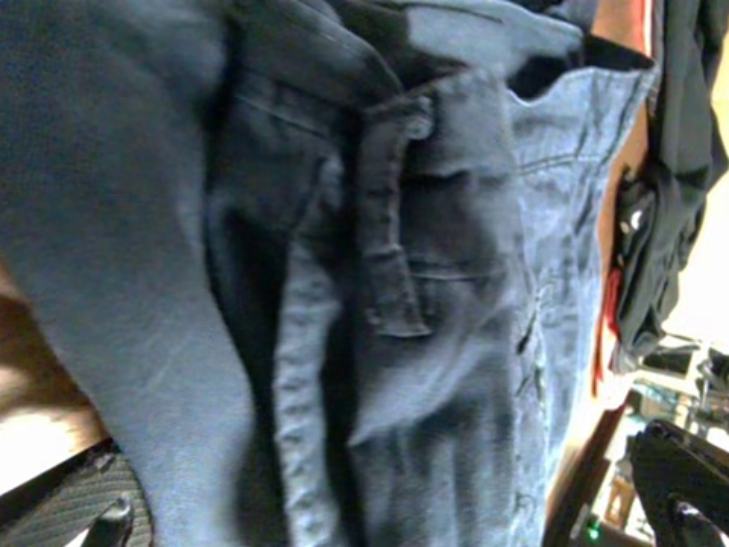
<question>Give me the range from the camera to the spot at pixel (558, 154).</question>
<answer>around 201 millimeters</answer>
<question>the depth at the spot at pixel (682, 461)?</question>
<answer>around 76 millimeters</answer>
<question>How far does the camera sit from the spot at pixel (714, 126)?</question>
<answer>around 551 millimeters</answer>
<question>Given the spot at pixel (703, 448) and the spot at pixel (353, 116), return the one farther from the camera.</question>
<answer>the spot at pixel (353, 116)</answer>
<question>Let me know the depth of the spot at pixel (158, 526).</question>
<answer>around 97 millimeters</answer>
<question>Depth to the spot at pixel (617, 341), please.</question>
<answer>around 491 millimeters</answer>
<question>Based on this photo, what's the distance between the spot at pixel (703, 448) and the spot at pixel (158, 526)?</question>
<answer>around 99 millimeters</answer>
